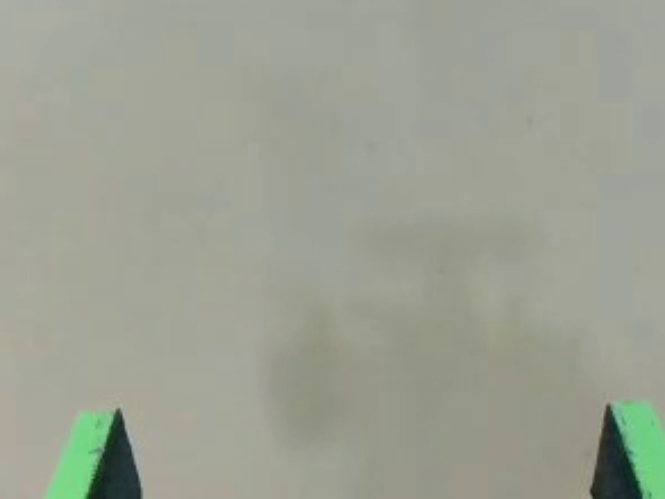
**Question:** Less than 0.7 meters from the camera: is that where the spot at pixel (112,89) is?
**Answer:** yes

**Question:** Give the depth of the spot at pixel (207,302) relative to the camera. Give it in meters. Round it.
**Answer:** about 0.46 meters

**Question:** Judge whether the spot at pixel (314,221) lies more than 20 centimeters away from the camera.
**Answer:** yes

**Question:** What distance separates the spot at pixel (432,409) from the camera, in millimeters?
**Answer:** about 439 millimeters

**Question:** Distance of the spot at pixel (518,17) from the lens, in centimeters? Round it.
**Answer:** about 45 centimeters

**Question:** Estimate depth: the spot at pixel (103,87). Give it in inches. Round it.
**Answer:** about 19 inches

